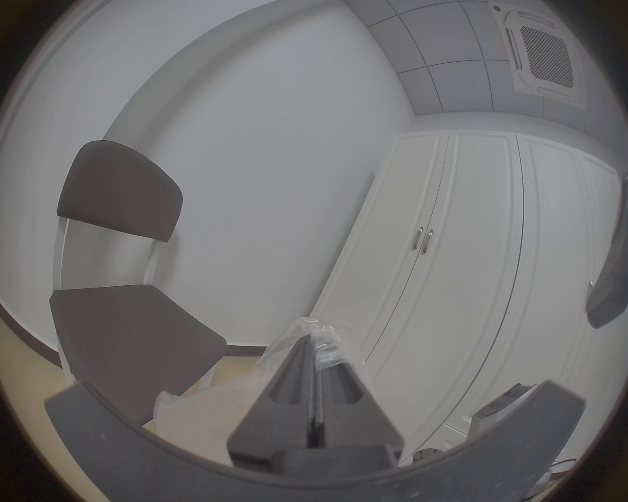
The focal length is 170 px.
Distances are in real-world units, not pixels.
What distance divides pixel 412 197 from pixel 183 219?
105.8 centimetres

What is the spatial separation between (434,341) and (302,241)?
0.82 m

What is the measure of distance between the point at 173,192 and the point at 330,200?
844 mm

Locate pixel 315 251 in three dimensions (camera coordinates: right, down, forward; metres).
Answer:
(0.010, 0.003, 1.086)

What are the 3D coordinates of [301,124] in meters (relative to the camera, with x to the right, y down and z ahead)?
(-0.068, -0.697, 0.786)

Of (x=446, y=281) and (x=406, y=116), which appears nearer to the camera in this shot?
(x=446, y=281)

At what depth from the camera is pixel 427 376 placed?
0.45 meters

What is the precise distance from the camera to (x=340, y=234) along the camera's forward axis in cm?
119.3

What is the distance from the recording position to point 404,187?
797 mm

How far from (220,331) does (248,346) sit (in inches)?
9.56

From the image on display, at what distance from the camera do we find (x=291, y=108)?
72.5cm

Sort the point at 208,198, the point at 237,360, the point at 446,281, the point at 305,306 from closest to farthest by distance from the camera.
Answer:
the point at 446,281 → the point at 208,198 → the point at 237,360 → the point at 305,306

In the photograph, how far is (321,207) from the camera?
102.3 centimetres

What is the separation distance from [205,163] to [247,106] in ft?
1.12

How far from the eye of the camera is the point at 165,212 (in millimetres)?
419

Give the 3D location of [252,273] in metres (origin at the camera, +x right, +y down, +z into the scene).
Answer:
(-0.320, 0.116, 0.853)

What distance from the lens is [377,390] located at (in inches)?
21.19

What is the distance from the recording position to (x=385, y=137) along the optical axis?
4.075ft

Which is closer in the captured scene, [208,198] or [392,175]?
[208,198]

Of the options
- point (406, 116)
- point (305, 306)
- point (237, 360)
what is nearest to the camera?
point (237, 360)

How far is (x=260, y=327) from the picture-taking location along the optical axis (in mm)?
970

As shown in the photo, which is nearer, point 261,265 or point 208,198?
point 208,198

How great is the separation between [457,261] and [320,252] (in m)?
0.78
